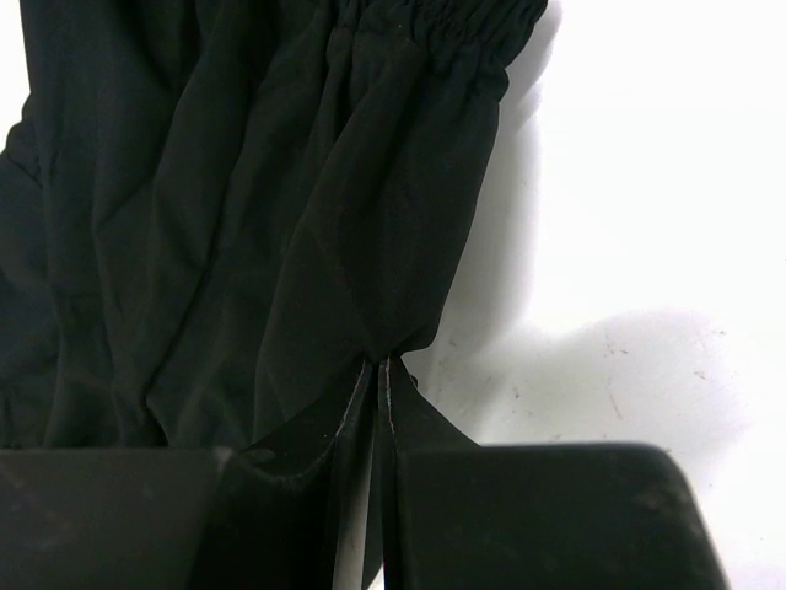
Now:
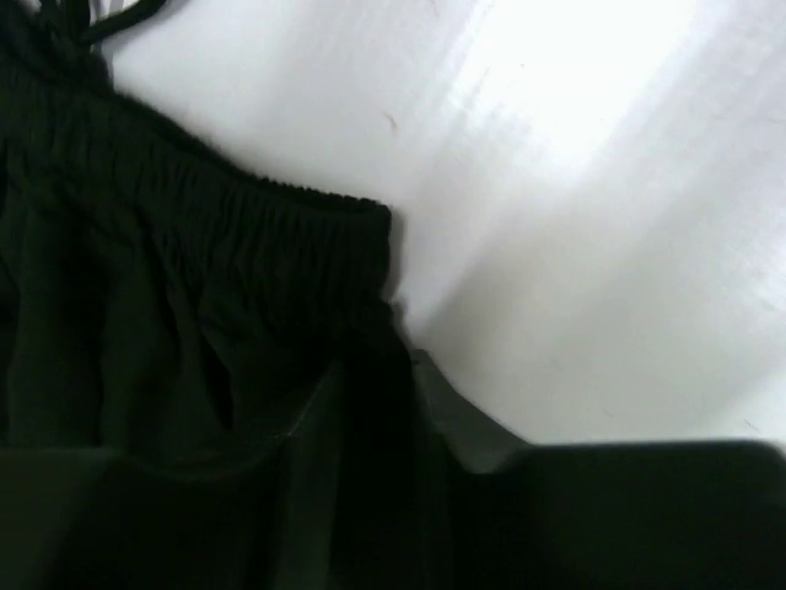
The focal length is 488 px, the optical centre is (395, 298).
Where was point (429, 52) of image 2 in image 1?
out of view
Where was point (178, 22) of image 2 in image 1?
out of view
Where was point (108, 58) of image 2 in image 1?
out of view
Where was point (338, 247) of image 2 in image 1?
out of view
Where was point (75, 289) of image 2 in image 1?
[247, 31]
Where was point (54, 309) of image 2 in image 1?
[226, 45]
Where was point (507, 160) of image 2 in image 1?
out of view
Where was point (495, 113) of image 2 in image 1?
out of view
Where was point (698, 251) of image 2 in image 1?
out of view
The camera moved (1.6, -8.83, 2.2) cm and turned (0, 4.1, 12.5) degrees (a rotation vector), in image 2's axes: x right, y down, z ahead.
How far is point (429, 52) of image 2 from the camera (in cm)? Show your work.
Match in image 1: out of view, so can't triangulate
Estimated depth ≈ 12.2 cm
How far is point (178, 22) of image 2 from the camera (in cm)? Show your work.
Match in image 1: out of view, so can't triangulate
Estimated depth ≈ 14.7 cm
